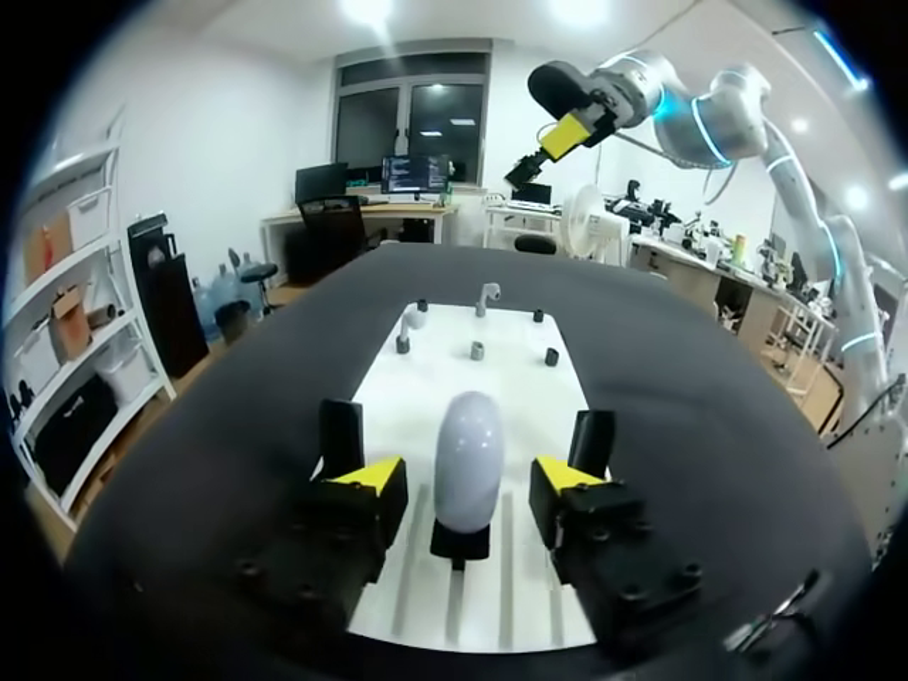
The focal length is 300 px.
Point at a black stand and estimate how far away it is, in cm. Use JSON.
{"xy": [457, 542], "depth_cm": 8.9}
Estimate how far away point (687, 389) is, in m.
0.221
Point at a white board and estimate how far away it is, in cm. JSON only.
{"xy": [427, 362], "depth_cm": 22.7}
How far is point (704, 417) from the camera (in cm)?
18.7
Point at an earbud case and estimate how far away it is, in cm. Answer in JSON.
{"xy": [468, 447], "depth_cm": 8.9}
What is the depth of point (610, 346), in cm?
28.0
